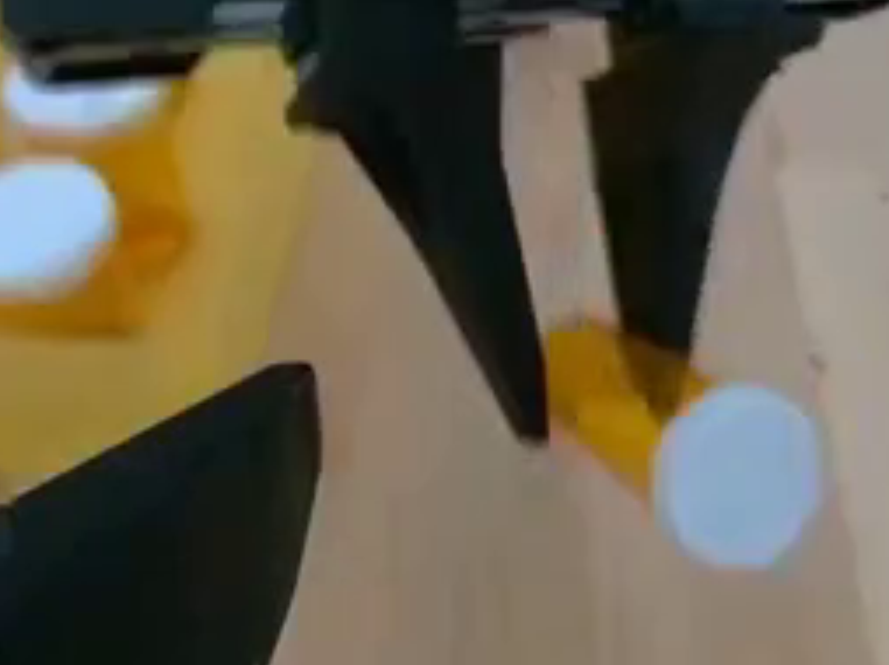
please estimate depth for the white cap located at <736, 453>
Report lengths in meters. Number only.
0.166

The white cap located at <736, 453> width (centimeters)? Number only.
2.6

